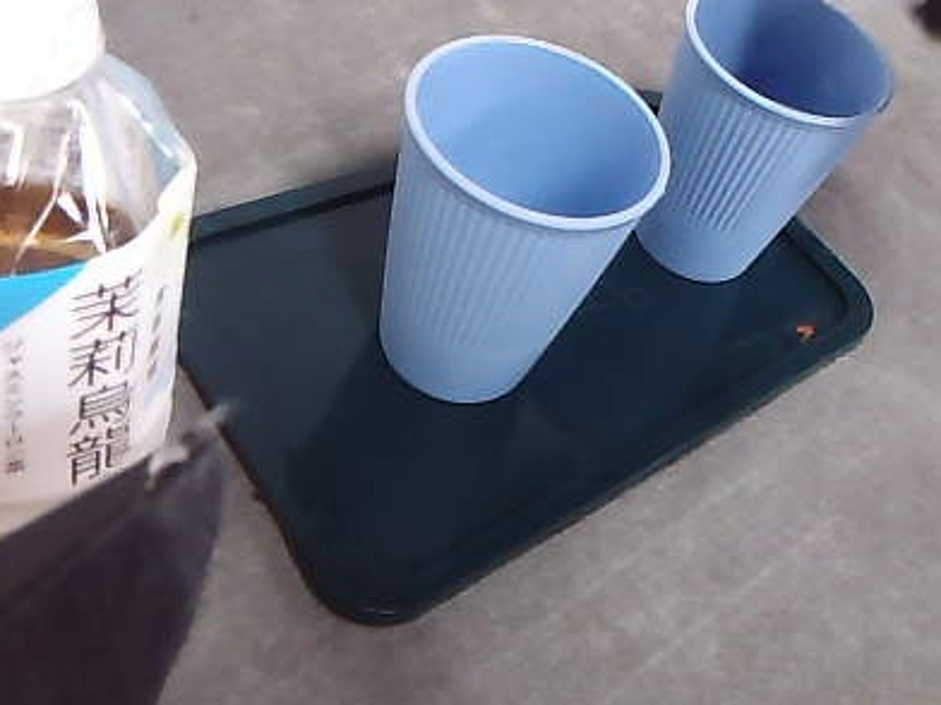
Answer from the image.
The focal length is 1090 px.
Operator: Keeping the tray near 399,492 still, would the gripper need to go left to be in line with it?
Robot: yes
Operator: What camera-frame translation would place the cup near 534,161 exactly where the tray near 399,492 is (left/right, up/down, forward/back)?
Robot: left 41mm / down 107mm / back 29mm
